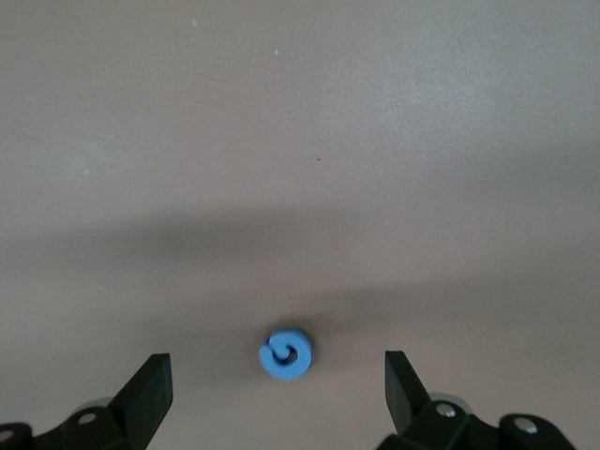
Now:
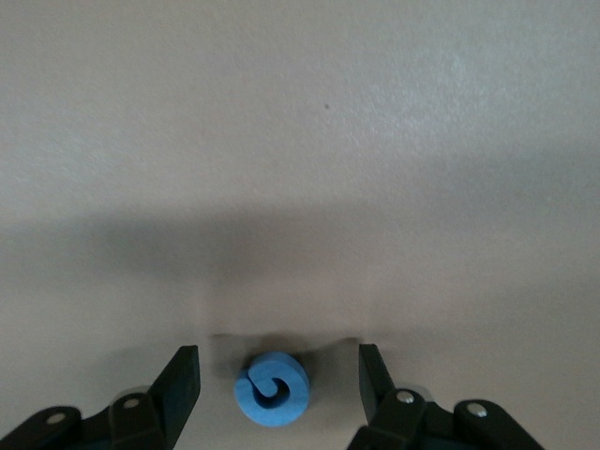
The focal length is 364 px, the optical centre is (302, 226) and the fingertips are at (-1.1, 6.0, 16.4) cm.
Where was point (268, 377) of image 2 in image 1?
[282, 345]
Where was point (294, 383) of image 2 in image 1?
[301, 350]
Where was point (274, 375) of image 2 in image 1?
[287, 344]
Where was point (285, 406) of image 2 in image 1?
[295, 365]
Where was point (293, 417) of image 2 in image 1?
[300, 372]
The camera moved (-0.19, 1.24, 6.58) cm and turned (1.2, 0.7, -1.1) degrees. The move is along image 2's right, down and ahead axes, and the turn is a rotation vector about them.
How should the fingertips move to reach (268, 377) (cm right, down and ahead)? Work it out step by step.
Match in image 1: (282, 345)
Lens distortion: small
With the camera's turn undone = (282, 345) rotated by (-1.2, -0.7, 1.1) degrees = (275, 353)
Shift in y = 353 − 377 = -24 px
Pixels from centre = 353 − 226 = 127 px
Depth = (focal length × move down − pixels from centre × move ahead) / shift = (364 × 1.24 − 127 × 6.58) / (-24) = (451.36 − 835.66) / (-24) = -384.3 / (-24) = 16.0 cm
Right of the camera = (x − centre x) × depth / focal length = (268 − 302) × 16.0 / 364 = -1.5 cm
Down from the camera = (y − centre y) × depth / focal length = (377 − 226) × 16.0 / 364 = 6.6 cm
Offset = (right, down, depth) − fingertips = (-1.5, 6.6, 16.0) − (-1.1, 6.0, 16.4) = (-0.4, 0.6, -0.4) cm
If I closed now, would that point be between the fingertips? yes
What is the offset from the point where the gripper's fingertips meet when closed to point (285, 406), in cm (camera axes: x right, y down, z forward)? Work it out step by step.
Match in image 1: (295, 365)
Lens distortion: small
With the camera's turn undone = (295, 365) rotated by (-1.2, -0.7, 1.1) degrees = (288, 374)
Shift in y = 374 − 406 = -32 px
Pixels from centre = 374 − 226 = 148 px
Depth = (focal length × move down − pixels from centre × move ahead) / shift = (364 × 1.24 − 148 × 6.58) / (-32) = (451.36 − 973.84) / (-32) = -522.48 / (-32) = 16.3 cm
Right of the camera = (x − centre x) × depth / focal length = (285 − 302) × 16.3 / 364 = -0.8 cm
Down from the camera = (y − centre y) × depth / focal length = (406 − 226) × 16.3 / 364 = 8.1 cm
Offset = (right, down, depth) − fingertips = (-0.8, 8.1, 16.3) − (-1.1, 6.0, 16.4) = (0.3, 2.1, -0.1) cm
If I closed now, would that point be between the fingertips? no
